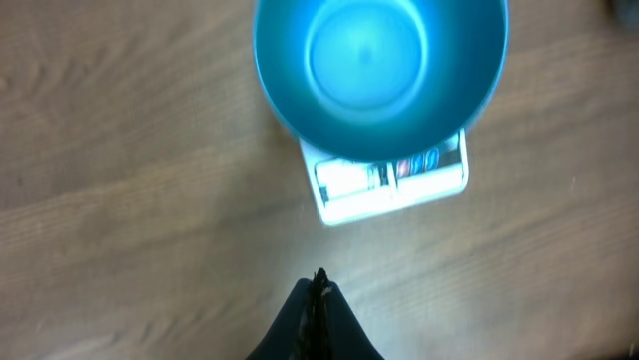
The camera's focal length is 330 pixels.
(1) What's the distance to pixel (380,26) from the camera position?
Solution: The depth is 11.1 inches.
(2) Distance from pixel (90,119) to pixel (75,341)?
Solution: Best guess: 9.9 inches.
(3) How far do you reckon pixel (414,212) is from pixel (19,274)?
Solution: My estimate is 16.8 inches.
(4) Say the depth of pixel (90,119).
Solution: Depth: 12.4 inches.
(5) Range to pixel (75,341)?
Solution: Around 14.2 inches.
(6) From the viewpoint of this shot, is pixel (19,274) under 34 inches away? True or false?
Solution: true
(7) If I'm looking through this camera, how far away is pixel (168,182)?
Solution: Roughly 13.0 inches from the viewpoint.
